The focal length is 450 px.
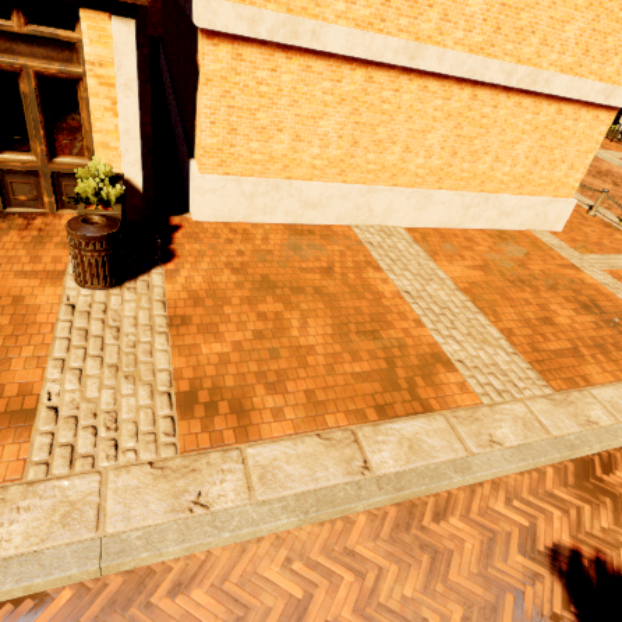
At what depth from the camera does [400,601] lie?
12.6 feet

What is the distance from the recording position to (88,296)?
615cm

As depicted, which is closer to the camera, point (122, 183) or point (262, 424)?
point (262, 424)

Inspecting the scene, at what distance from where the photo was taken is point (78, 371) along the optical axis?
201 inches

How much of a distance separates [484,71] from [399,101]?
5.71 ft

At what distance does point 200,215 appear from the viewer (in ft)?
27.4

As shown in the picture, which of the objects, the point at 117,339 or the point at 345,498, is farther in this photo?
the point at 117,339

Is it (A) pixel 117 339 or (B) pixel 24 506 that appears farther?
(A) pixel 117 339

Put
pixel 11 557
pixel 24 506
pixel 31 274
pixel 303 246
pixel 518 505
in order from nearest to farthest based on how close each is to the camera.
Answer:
pixel 11 557 < pixel 24 506 < pixel 518 505 < pixel 31 274 < pixel 303 246

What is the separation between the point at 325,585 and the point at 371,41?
7.68 meters

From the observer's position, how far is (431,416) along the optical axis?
5.39 meters

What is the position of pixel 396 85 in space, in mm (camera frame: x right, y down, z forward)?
(1576, -4121, 7942)

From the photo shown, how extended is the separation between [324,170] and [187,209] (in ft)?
9.39

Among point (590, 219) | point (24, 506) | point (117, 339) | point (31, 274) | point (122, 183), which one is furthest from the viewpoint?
point (590, 219)

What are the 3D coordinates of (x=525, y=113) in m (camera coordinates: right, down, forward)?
(4.54, -4.18, 9.04)

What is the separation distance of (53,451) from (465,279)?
6.94m

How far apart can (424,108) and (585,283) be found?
16.4 ft

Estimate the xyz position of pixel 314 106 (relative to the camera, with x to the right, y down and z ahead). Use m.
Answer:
(0.07, -3.61, 7.78)

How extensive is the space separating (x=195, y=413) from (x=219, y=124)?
4.99 m

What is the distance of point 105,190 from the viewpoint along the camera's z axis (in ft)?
21.0

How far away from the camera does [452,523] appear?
447 centimetres

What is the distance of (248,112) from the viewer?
7546 millimetres

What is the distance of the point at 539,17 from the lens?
25.8 feet
